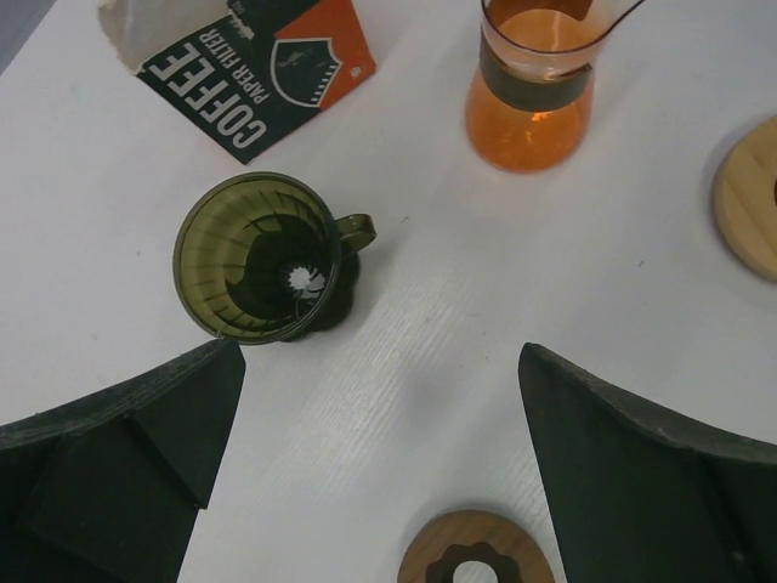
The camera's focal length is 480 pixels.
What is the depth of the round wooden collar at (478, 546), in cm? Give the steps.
True size ~ 8.0 cm
Opposite edges: (409, 546), (538, 546)
Size in pixels = 538 - 409 = 129 px
Distance from the camera = focal length * true size / size in pixels = 480 * 8.0 / 129 = 29.8 cm
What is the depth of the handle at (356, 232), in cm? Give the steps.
True size ~ 2.2 cm
Opposite edges: (340, 238), (373, 227)
Size in pixels = sqrt((373 - 340)**2 + (238 - 227)**2) = 35 px
Distance from the camera = focal length * true size / size in pixels = 480 * 2.2 / 35 = 30.2 cm
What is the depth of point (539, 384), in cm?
12.9
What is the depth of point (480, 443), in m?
0.33
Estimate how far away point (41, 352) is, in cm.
38.9
